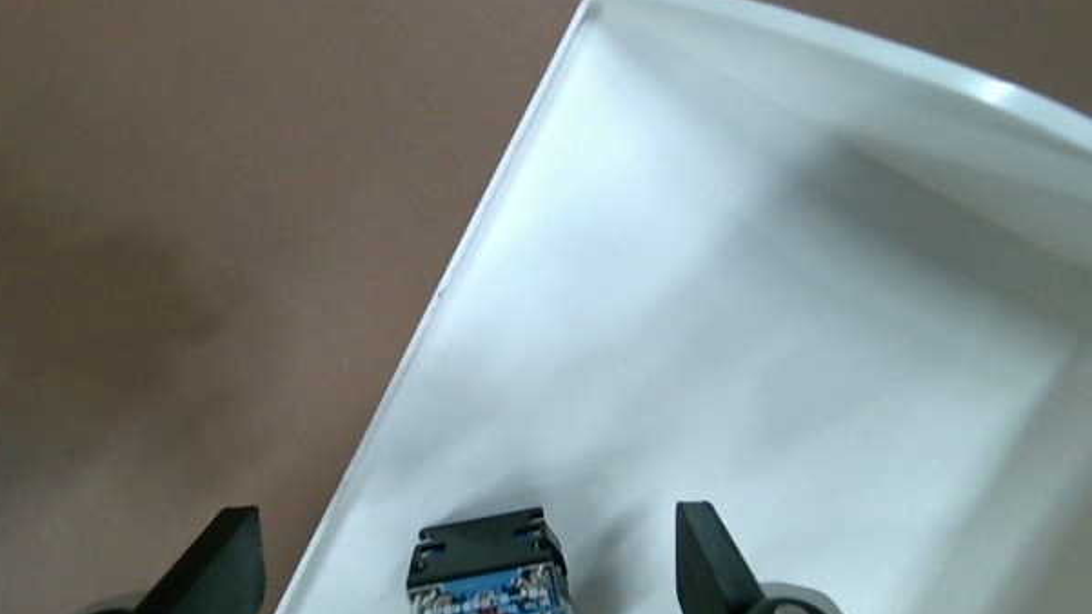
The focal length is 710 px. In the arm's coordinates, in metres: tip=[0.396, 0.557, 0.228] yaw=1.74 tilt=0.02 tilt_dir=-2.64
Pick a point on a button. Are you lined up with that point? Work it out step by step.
Button: pixel (487, 605)
Where the gripper would land: (476, 454)
Error right in the image ≈ 0.004 m
Error up in the image ≈ -0.026 m
Image right, in the arm's axes = (cos(yaw), sin(yaw)) = (cos(1.74), sin(1.74)) = (-0.168, 0.986)
Image up, in the arm's axes = (-sin(yaw), cos(yaw)) = (-0.986, -0.168)
Move = error right * image right + error up * image up = 0.004 * (-0.168, 0.986) + (-0.026) * (-0.986, -0.168) = (0.025, 0.008) m
Goal = tip + move = (0.396, 0.557) + (0.025, 0.008) = (0.421, 0.565) m
Length of the move = sqrt(0.025^2 + 0.008^2) = 0.026 m
Lined up (within 0.02 m)? 0.026 >= 0.02, so no
